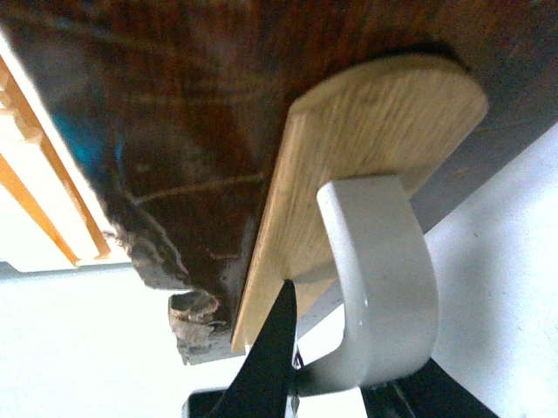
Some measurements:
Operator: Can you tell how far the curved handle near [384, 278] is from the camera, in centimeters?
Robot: 5.4 centimeters
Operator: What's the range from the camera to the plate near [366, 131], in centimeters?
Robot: 5.0 centimeters
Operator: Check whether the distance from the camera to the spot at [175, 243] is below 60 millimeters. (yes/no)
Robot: no
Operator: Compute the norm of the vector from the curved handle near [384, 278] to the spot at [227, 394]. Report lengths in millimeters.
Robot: 35 millimeters
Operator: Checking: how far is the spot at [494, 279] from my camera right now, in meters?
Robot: 0.227 meters
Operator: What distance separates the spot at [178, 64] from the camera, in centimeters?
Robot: 4.0 centimeters
